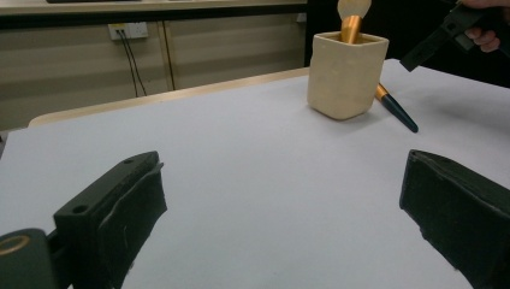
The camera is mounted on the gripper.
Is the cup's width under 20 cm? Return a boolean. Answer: true
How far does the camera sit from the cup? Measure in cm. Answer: 33
